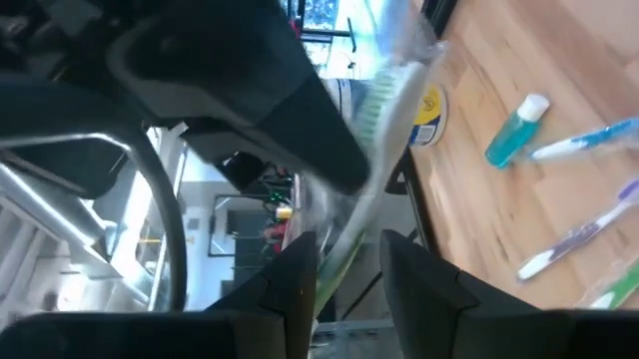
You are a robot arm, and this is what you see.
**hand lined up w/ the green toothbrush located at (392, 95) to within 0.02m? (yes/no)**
no

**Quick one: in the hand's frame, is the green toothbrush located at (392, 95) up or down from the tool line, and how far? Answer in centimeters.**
In the gripper's frame, the vertical correction needed to align with the green toothbrush located at (392, 95) is 4.6cm up.

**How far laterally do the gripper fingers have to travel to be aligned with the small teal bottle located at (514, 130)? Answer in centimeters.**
Roughly 20.0cm to the right for the small teal bottle located at (514, 130).

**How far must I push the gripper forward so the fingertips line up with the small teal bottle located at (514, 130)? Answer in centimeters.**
25.4cm from the fingertips.

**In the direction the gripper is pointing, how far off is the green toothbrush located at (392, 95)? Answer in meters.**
About 0.014m along the axis.

